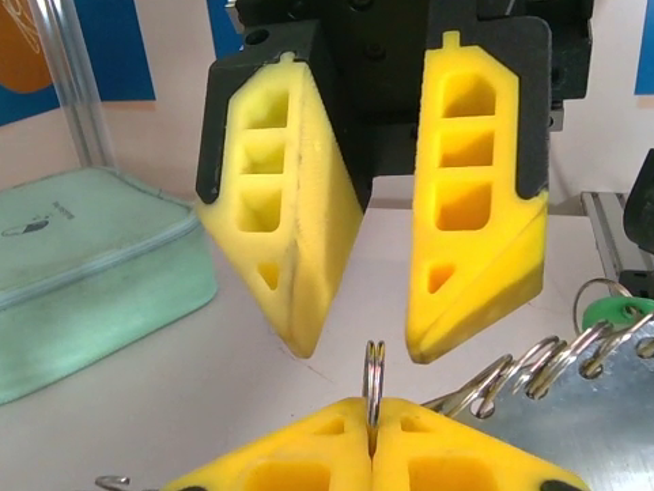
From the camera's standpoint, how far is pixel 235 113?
123 mm

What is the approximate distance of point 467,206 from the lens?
0.343ft

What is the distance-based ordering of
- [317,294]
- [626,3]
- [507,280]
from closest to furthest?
[507,280], [317,294], [626,3]

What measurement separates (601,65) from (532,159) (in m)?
0.600

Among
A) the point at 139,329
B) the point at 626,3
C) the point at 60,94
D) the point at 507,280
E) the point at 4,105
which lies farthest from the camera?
the point at 60,94

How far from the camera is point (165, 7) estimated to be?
0.735m

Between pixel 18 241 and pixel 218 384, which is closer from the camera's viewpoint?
pixel 218 384

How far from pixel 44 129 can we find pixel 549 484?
0.867 metres

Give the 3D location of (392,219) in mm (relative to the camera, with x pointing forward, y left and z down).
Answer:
(651, -80, -32)

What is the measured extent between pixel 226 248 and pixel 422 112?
0.050 m

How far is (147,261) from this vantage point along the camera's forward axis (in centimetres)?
45.6

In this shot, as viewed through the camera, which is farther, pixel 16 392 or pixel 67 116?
pixel 67 116

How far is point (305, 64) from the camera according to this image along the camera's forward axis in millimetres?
122

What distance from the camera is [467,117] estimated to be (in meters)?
0.105

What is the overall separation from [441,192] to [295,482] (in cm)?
5.8

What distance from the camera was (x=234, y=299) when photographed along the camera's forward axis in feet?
1.715

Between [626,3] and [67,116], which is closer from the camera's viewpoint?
[626,3]

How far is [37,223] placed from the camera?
0.510 m

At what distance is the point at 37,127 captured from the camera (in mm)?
779

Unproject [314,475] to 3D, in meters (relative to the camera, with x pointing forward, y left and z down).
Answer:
(0.073, 0.002, 0.031)

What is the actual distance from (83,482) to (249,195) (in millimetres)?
311

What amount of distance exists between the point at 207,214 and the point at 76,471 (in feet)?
1.025

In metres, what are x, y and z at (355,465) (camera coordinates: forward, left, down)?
(0.070, -0.004, 0.028)
